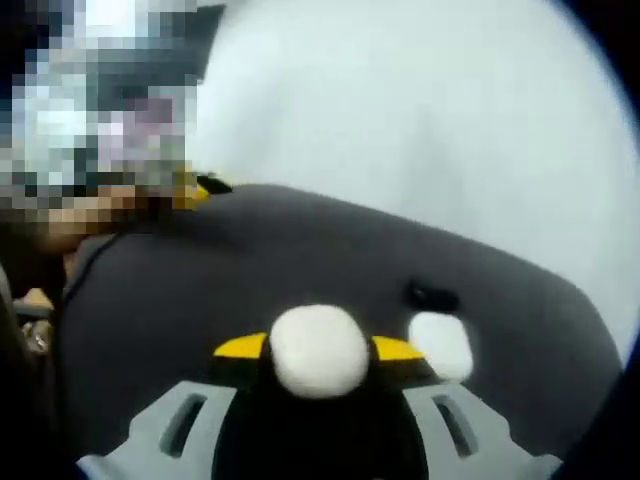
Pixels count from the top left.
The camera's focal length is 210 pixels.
How far away from the viewer does the point at column 249, row 284 sit?
[a] 175mm
[b] 119mm
a
Tell me how far into the scene the point at column 151, row 246 sits, measured from the camera.
[a] 208mm
[b] 309mm
[c] 140mm
a
what depth is the point at column 410, row 240 at
[a] 350mm
[b] 494mm
a
Estimate how far from the lens the point at column 202, row 194 is.
[a] 232mm
[b] 143mm
[c] 606mm
[d] 375mm
a
Tell me the distance between the camera and the point at column 395, row 231.
[a] 396mm
[b] 641mm
a
What's the 3D distance the point at column 249, row 284 to the point at column 449, row 183?
[a] 484mm
[b] 773mm
[c] 1233mm
a
